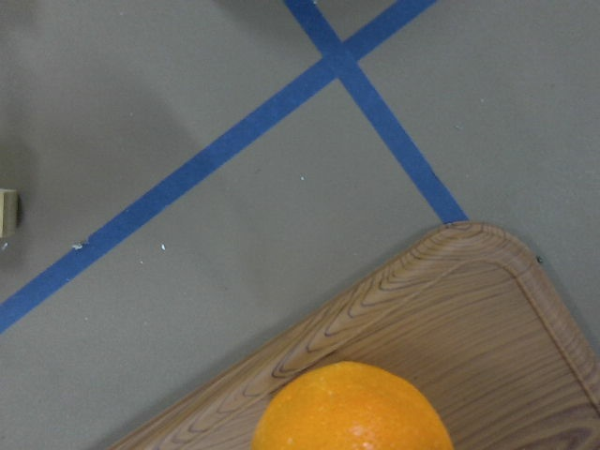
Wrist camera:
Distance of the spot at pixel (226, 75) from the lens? It's roughly 181 millimetres from the lens.
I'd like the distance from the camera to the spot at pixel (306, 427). 139 millimetres or so.
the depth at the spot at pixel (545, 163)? 188 millimetres from the camera.
